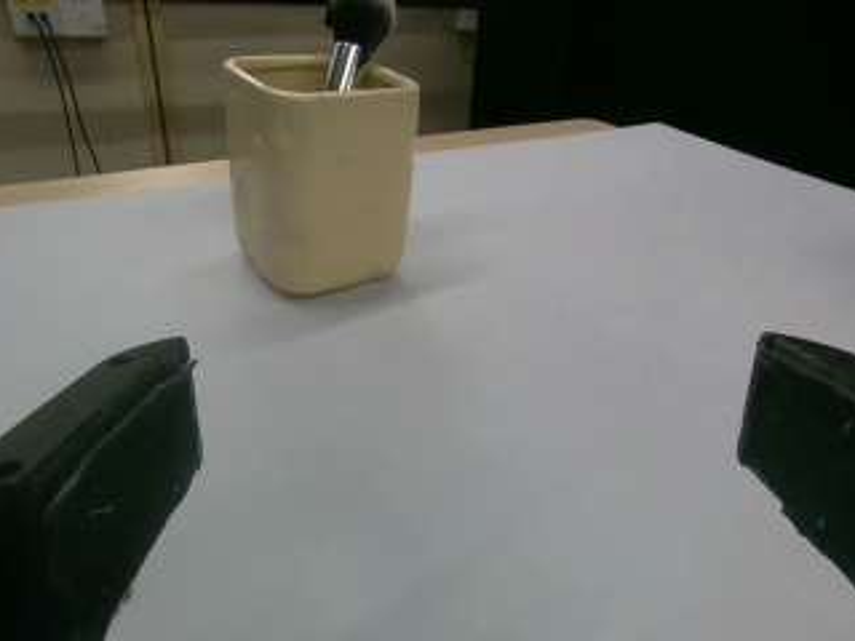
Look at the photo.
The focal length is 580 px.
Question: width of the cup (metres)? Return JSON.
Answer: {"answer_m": 0.095}

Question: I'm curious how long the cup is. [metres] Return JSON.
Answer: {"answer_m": 0.135}

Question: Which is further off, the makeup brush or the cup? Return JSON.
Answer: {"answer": "makeup brush"}

